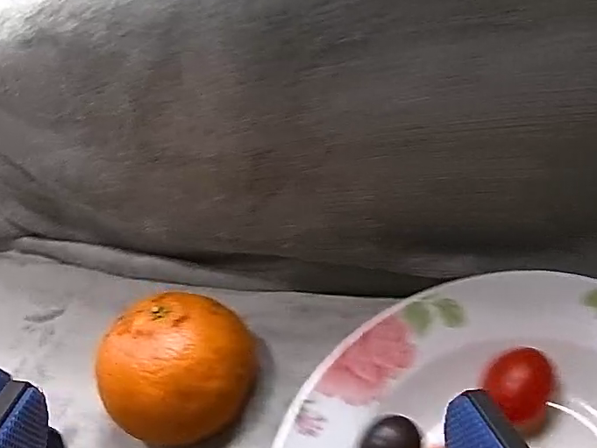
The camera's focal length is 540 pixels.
[request] After a 180-degree roll of the camera about its lens axis, is the large orange @ (176,361) pictured to the left or right of the red tomato @ (517,377)?
[reply] right
[request] Project the centers of the large orange @ (176,361) and the red tomato @ (517,377) onto the image's horizontal axis. Which end of the resulting interval, left or right, comes from the red tomato @ (517,377)?
[reply] right
